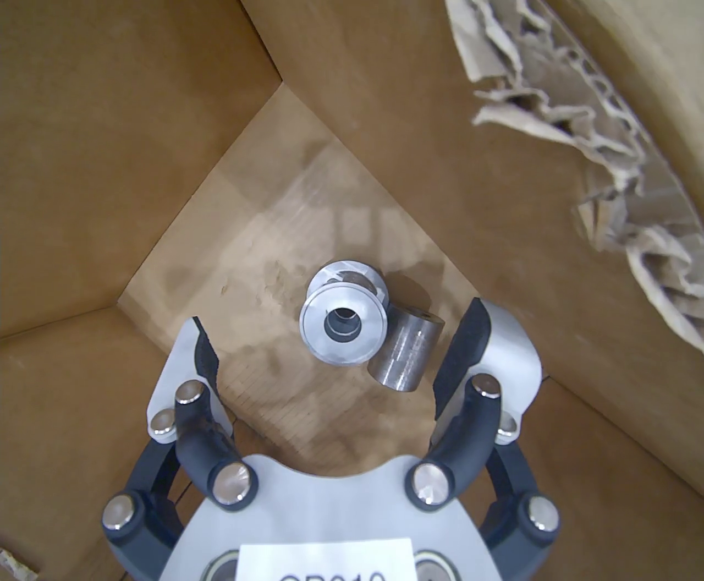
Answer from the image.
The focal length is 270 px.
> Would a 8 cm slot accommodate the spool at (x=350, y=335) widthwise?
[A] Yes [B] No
[A] Yes
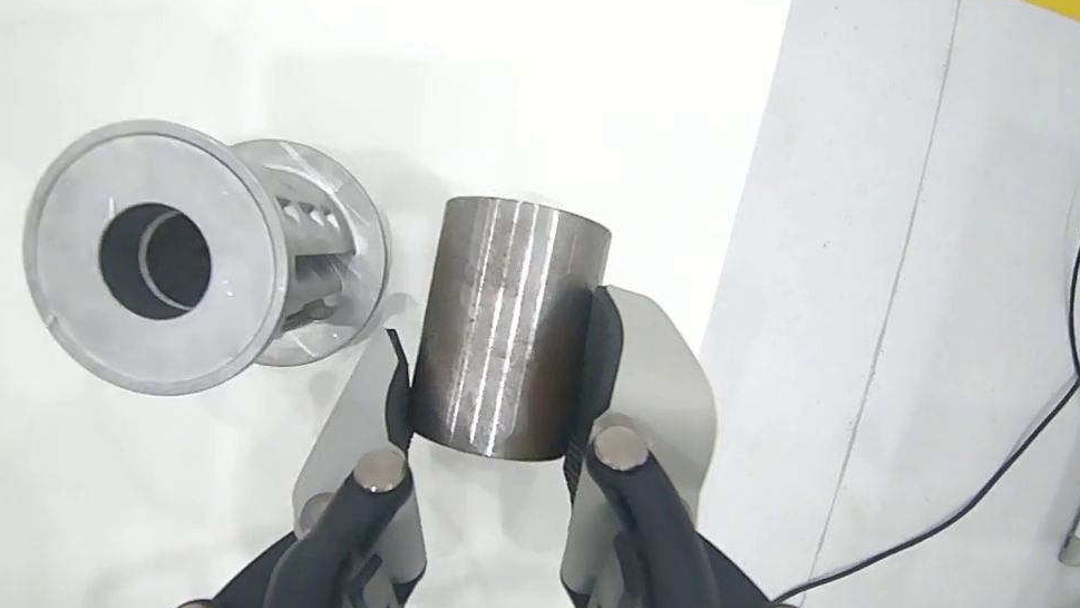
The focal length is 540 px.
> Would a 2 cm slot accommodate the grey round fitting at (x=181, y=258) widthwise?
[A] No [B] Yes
[A] No
